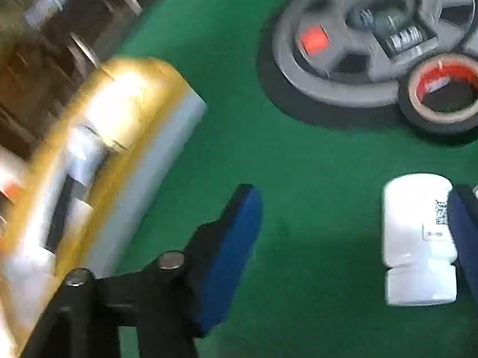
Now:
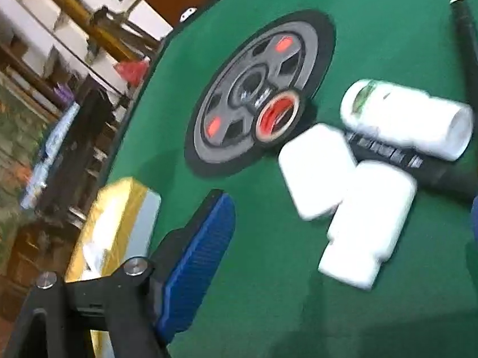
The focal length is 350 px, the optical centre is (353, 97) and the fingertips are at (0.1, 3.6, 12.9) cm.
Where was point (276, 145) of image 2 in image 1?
[436, 131]
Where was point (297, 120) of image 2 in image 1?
out of view
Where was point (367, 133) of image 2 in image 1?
out of view
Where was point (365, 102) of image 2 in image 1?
out of view
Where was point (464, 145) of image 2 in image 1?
out of view
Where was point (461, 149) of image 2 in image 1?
out of view
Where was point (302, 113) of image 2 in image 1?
out of view
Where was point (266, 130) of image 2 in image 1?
[420, 97]
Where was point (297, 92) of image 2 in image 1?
out of view
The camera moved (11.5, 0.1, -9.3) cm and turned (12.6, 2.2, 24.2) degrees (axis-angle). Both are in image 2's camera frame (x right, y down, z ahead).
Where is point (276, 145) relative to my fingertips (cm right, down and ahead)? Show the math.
Match in image 1: (436, 131)
Lens distortion: small
Corrected for the turn = (436, 131) rotated by (-12.6, -2.2, -24.2) degrees = (448, 173)
Disparity in x = 448 - 276 = 172 px
Pixels from centre = 448 - 353 = 95 px
Depth = (focal length × move right - pixels from centre × move ahead) / disparity = (350 × 11.5 - 95 × (-9.3)) / 172 = (4025 - (-883.5)) / 172 = 4908.5 / 172 = 28.5 cm
Right of the camera ≈ -6.4 cm
Down from the camera ≈ 4.1 cm
Offset = (right, down, depth) - fingertips = (-6.4, 4.1, 28.5) - (0.1, 3.6, 12.9) = (-6.5, 0.5, 15.6) cm
Between the fingers? no
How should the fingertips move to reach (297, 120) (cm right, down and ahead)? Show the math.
Match in image 1: out of view, so can't triangulate
Depth by eye ≈ 27.4 cm
Right of the camera = (x - centre x) × depth / focal length = (297 - 353) × 27.4 / 350 = -4.4 cm
Down from the camera = (y - centre y) × depth / focal length = (120 - 97) × 27.4 / 350 = 1.8 cm
Offset = (right, down, depth) - fingertips = (-4.4, 1.8, 27.4) - (0.1, 3.6, 12.9) = (-4.5, -1.8, 14.5) cm
Between the fingers? no
